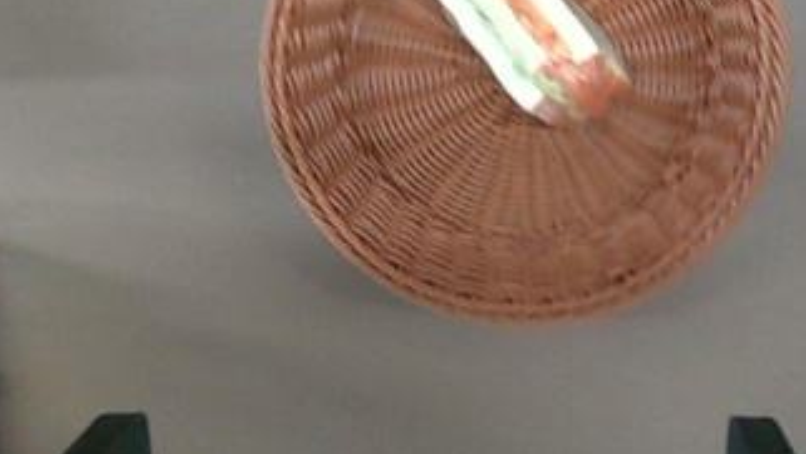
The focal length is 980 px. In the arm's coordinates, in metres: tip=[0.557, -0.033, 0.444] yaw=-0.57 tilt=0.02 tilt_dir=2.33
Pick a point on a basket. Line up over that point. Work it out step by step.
Basket: pixel (385, 206)
Spot straight below the gripper: (512, 89)
Gap right in the picture ≈ -0.078 m
Gap up in the picture ≈ -0.069 m
Picture right, in the arm's axes = (cos(yaw), sin(yaw)) = (cos(-0.57), sin(-0.57)) = (0.842, -0.540)
Picture up, in the arm's axes = (-sin(yaw), cos(yaw)) = (0.540, 0.842)
Move = gap right × picture right + gap up × picture up = -0.078 × (0.842, -0.540) + (-0.069) × (0.540, 0.842) = (-0.103, -0.016) m
Goal = tip + move = (0.557, -0.033) + (-0.103, -0.016) = (0.454, -0.049) m
Length of the move = √((-0.103)² + (-0.016)²) = 0.104 m
Lined up before moving (within 0.02 m)? 0.104 ≥ 0.02, so no
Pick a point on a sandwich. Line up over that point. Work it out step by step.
Sandwich: pixel (518, 8)
Spot straight below the gripper: (512, 89)
Gap right in the picture ≈ 0.006 m
Gap up in the picture ≈ 0.054 m
Picture right, in the arm's axes = (cos(yaw), sin(yaw)) = (cos(-0.57), sin(-0.57)) = (0.842, -0.540)
Picture up, in the arm's axes = (-sin(yaw), cos(yaw)) = (0.540, 0.842)
Move = gap right × picture right + gap up × picture up = 0.006 × (0.842, -0.540) + 0.054 × (0.540, 0.842) = (0.034, 0.042) m
Goal = tip + move = (0.557, -0.033) + (0.034, 0.042) = (0.591, 0.009) m
Length of the move = √(0.034² + 0.042²) = 0.054 m
Lined up before moving (within 0.02 m)? 0.054 ≥ 0.02, so no
